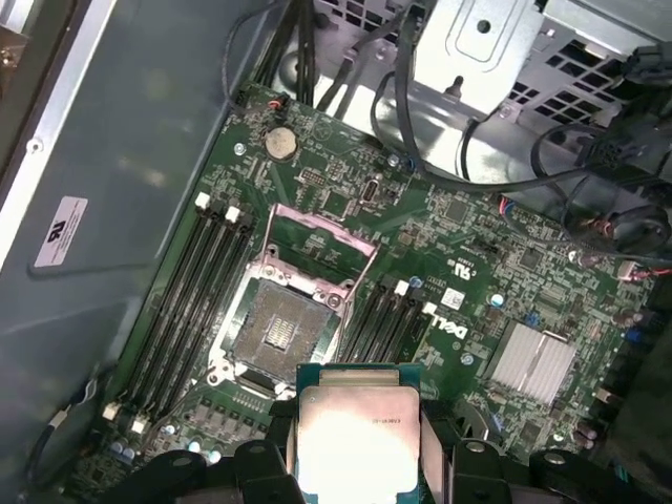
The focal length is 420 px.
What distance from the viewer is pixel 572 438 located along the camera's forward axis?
11.08 inches

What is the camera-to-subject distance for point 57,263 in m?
0.171

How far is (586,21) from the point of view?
192mm

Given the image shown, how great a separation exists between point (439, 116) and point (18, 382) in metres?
0.283

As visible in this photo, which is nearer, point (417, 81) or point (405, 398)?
point (405, 398)

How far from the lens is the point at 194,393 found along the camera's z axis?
28.0 centimetres

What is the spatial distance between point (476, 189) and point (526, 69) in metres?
0.074

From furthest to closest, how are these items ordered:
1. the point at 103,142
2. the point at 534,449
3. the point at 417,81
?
1. the point at 534,449
2. the point at 417,81
3. the point at 103,142

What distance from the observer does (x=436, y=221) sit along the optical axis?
27.6 centimetres

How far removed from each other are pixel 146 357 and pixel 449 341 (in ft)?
0.670

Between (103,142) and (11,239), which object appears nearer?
(11,239)

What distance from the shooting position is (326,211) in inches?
10.84

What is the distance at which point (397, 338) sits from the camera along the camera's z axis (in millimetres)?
274

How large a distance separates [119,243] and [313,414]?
143 mm

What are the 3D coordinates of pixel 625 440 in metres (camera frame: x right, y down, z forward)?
(0.172, 0.109, 0.243)

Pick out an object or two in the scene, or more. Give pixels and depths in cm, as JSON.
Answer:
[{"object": "heatsink", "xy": [532, 362], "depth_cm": 26.9}, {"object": "cpu", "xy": [357, 433], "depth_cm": 14.2}, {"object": "open socket", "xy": [280, 329], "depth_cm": 27.4}]

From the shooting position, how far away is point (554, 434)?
0.923 ft

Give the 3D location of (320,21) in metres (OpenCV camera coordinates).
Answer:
(-0.010, -0.162, 0.283)
